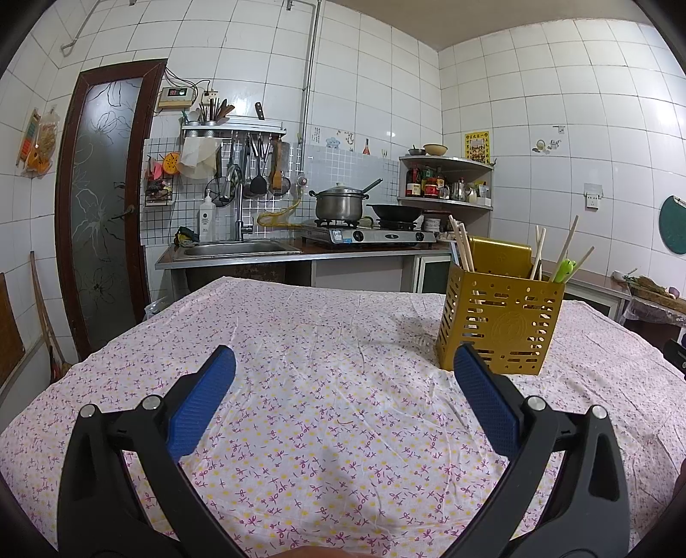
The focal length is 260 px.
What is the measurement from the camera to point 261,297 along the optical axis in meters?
0.507

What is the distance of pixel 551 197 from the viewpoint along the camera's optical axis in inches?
52.23

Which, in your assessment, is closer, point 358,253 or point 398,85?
point 358,253

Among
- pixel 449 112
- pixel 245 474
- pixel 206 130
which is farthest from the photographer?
pixel 449 112

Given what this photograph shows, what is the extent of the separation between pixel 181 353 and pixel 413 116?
2260 millimetres

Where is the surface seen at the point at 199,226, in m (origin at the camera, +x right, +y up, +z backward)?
(-0.764, 0.253, -1.250)

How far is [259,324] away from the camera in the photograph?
1.275ft

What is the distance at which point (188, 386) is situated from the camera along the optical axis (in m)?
0.073

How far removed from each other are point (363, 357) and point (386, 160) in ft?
5.882

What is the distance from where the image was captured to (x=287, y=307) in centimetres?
46.7

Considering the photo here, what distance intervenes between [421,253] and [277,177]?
0.880m

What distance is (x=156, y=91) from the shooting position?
92.0 cm

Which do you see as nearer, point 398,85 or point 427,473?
point 427,473

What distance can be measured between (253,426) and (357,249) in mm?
1054

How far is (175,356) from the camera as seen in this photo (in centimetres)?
26.8

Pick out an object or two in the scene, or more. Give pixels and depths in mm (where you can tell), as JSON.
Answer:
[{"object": "yellow perforated utensil holder", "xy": [502, 324], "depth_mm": 274}, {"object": "glass door", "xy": [103, 202]}, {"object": "floral cloth", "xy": [326, 378], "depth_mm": 274}, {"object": "sink", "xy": [240, 249]}, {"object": "green frog-topped utensil", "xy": [564, 271], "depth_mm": 237}, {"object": "steel pot", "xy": [339, 204], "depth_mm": 1268}]

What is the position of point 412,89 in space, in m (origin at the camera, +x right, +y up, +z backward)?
(0.594, 1.567, -1.795)

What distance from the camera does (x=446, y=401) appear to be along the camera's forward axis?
0.238 meters
